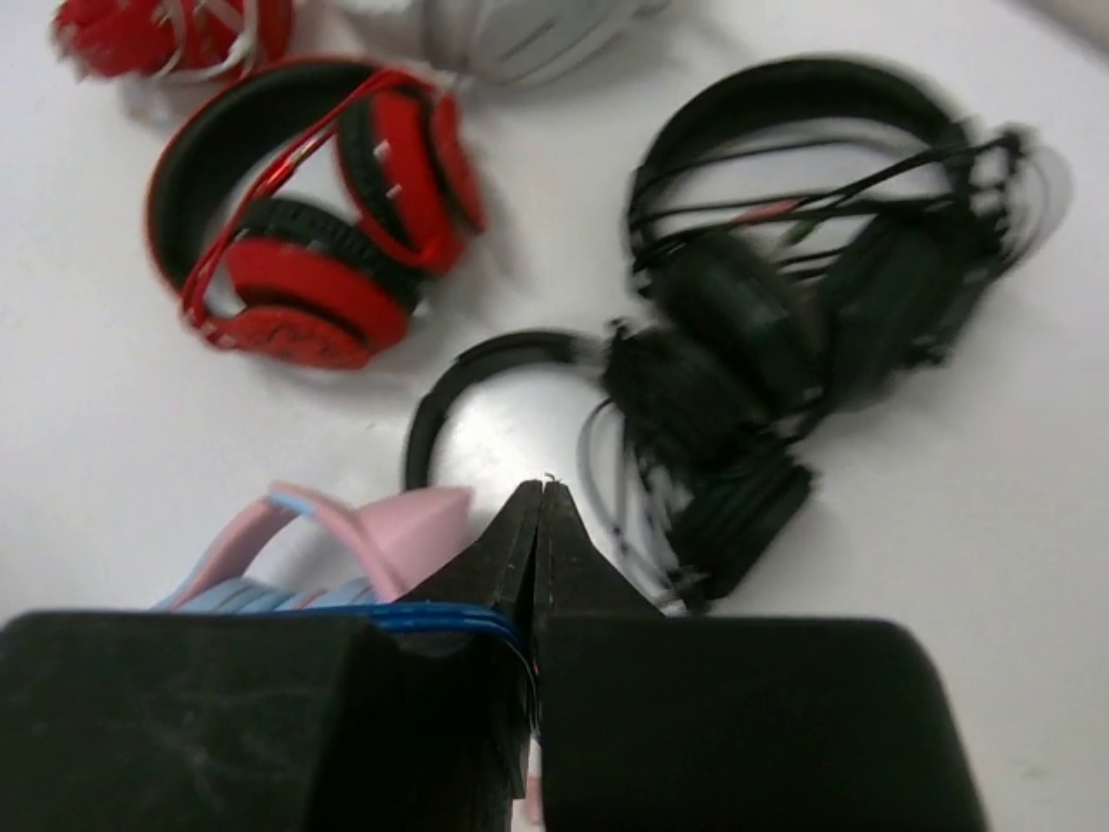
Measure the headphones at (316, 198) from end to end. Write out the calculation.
Physical size ≈ 16.0 cm
Endpoints: (210, 341), (409, 75)
Apparent size = √((409 − 210)² + (341 − 75)²) = 332 px
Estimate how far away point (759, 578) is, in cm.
30.6
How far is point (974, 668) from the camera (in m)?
0.29
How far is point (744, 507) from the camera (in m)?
0.25
